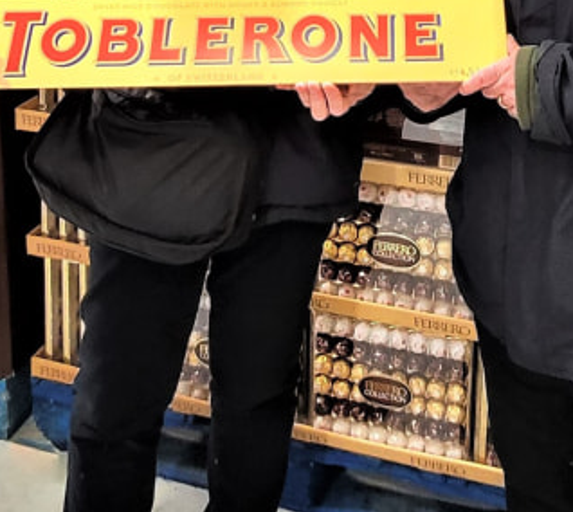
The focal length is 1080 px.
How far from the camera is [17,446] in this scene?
130 inches

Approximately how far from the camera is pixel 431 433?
2886 mm

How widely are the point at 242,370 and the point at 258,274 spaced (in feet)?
0.72

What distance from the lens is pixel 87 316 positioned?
2151mm

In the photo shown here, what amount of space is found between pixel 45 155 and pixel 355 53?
657mm

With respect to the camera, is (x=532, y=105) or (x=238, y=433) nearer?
(x=532, y=105)

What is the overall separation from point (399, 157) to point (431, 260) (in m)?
0.28

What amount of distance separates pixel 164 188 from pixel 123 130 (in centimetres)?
14

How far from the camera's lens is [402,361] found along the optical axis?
2873mm

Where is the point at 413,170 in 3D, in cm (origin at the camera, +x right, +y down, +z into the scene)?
(31, -21, 262)

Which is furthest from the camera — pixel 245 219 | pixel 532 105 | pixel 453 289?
pixel 453 289

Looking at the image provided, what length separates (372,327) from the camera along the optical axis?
112 inches

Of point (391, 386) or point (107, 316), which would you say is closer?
point (107, 316)

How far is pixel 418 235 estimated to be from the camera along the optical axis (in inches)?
108

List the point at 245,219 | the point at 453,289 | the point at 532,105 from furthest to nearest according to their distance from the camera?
the point at 453,289 > the point at 245,219 > the point at 532,105

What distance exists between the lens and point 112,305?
208 cm

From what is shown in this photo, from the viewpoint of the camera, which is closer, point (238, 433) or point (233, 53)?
point (233, 53)

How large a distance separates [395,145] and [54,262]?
1.08 meters

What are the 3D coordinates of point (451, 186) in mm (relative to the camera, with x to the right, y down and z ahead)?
(307, -129, 1993)

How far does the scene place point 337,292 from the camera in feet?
9.26

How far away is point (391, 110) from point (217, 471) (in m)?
1.07

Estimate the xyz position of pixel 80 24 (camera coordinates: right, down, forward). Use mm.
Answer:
(-357, -402, 1866)

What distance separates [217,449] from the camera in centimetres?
231
